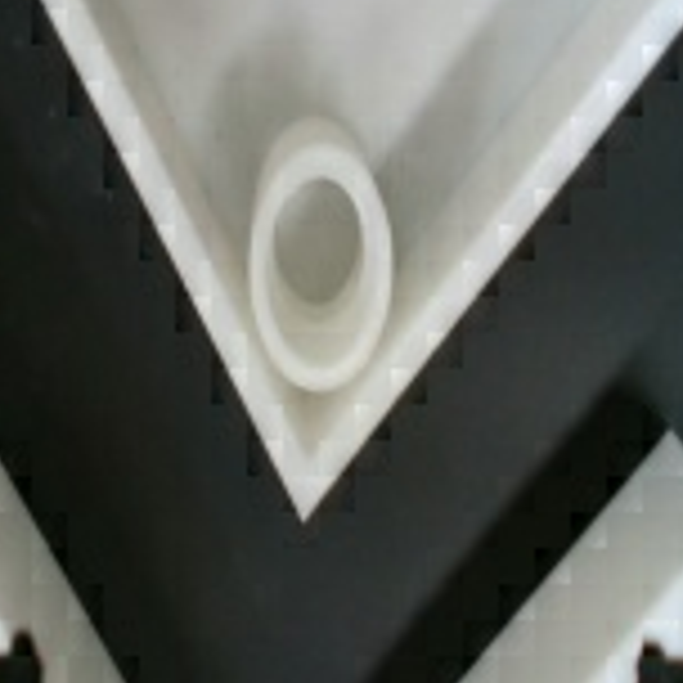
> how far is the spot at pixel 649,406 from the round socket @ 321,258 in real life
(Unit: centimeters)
9.7 centimeters.
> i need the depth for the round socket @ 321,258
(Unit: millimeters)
189 millimeters.
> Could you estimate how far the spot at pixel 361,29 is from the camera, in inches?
7.1 inches.
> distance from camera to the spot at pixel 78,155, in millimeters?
178 millimeters.
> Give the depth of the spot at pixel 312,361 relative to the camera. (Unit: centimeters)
16.4 centimeters.
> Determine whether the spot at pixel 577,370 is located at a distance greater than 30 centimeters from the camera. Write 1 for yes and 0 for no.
0
